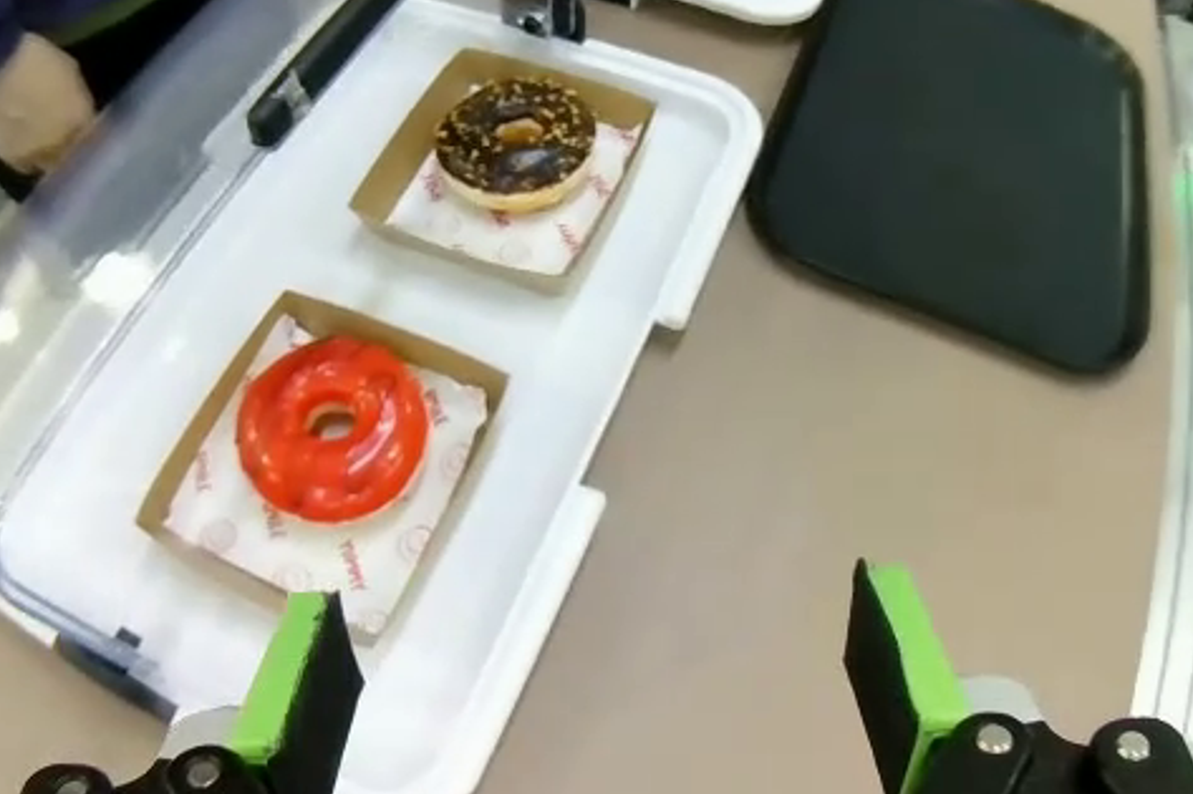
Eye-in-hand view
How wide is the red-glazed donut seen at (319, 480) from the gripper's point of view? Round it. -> Approx. 9 cm
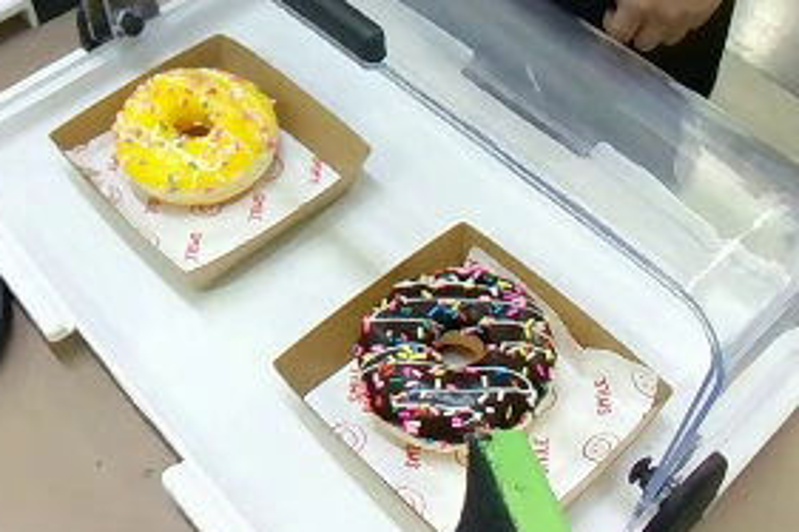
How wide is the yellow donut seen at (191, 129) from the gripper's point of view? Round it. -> Approx. 9 cm
